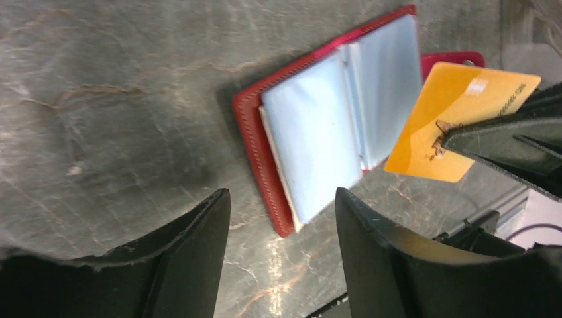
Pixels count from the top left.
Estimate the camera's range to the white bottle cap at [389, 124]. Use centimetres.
No white bottle cap visible.
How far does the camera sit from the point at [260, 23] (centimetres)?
14.4
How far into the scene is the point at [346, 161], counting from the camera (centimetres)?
20.0
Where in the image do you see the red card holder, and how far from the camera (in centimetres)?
[252, 126], 14.7 centimetres
